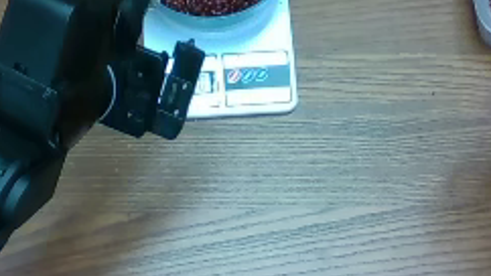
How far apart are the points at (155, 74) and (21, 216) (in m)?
0.165
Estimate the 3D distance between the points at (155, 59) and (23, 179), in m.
0.166
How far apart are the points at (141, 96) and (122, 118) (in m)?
0.023
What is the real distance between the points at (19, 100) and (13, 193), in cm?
5.9
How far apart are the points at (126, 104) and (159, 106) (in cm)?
2.7
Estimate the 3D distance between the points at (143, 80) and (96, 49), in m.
0.105
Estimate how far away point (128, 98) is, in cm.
62.9
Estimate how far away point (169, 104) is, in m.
0.645
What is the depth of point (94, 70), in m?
0.530
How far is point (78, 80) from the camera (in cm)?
52.4
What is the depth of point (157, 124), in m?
0.654
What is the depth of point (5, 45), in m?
0.499
